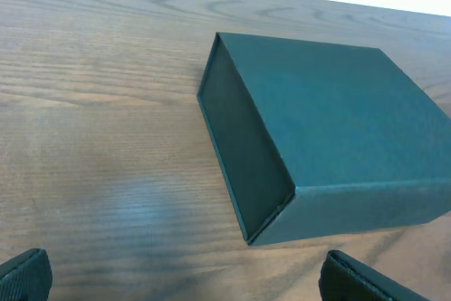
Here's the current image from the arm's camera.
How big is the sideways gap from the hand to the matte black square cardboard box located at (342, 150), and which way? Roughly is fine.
right: 5 inches

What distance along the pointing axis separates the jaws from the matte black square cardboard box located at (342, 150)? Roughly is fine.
~5 inches

